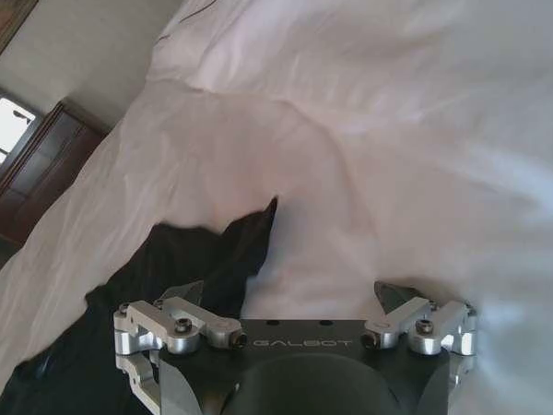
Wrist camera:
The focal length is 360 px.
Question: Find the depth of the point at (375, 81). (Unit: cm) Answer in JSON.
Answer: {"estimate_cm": 19.6}

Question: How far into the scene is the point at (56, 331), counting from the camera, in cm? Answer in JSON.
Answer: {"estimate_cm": 53.0}

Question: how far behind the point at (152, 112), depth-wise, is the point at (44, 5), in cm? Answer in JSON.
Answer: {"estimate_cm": 186.3}

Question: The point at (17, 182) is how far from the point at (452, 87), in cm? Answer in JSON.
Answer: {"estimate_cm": 320.6}

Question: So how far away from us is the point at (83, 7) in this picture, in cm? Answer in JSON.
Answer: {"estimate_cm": 283.1}

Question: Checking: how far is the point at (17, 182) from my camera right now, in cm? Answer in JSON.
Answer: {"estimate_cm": 265.0}

